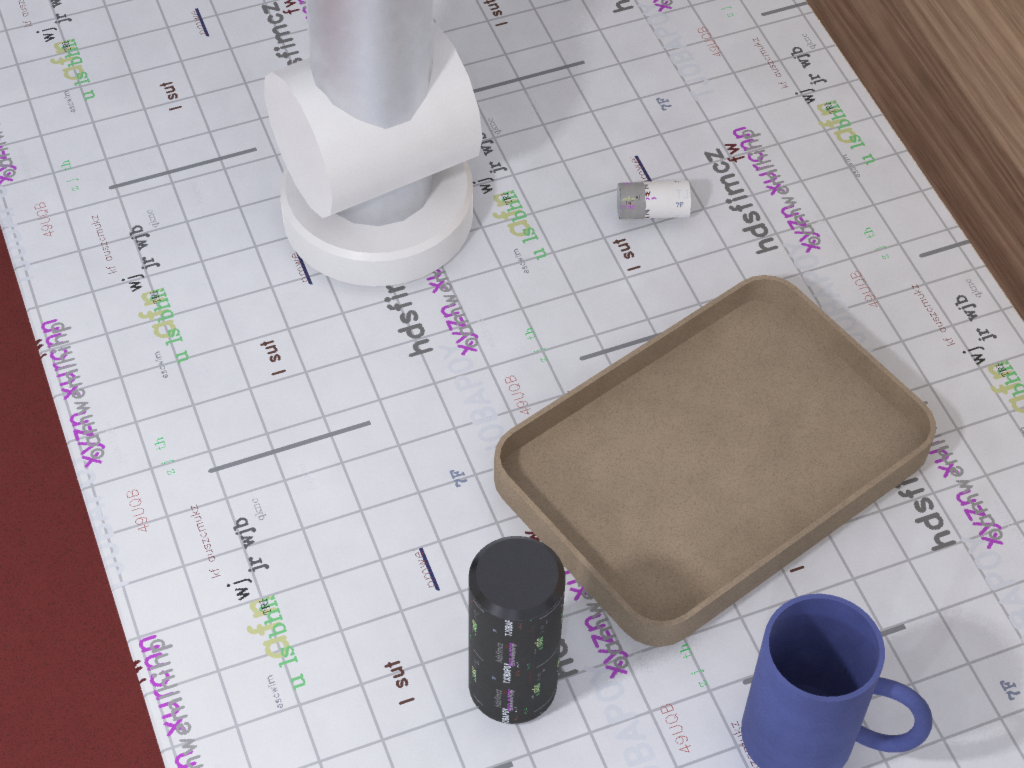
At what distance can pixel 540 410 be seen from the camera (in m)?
1.247

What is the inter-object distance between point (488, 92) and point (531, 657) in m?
0.526

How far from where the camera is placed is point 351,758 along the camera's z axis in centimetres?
113.1

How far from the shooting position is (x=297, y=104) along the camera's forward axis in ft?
4.054

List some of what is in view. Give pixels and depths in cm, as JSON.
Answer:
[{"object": "battery", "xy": [653, 199], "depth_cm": 135.8}, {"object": "tray", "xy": [711, 457], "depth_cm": 125.6}]

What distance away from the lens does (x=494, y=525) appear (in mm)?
1226

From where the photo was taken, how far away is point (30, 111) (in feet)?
4.686

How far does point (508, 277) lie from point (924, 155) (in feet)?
1.748

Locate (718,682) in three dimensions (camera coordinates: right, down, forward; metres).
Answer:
(0.124, 0.180, 1.164)

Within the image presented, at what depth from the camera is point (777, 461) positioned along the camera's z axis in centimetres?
125.5

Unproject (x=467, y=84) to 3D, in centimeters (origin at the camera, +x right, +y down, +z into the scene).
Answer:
(-2.9, -19.6, 126.2)

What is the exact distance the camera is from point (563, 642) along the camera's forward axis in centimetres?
117.8

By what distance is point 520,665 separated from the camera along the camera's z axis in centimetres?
108.2

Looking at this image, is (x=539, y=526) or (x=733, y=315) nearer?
(x=539, y=526)

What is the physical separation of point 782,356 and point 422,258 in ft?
0.832

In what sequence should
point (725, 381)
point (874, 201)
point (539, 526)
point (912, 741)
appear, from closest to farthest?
point (912, 741) → point (539, 526) → point (725, 381) → point (874, 201)

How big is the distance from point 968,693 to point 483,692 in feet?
0.965

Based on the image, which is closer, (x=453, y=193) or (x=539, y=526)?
(x=539, y=526)
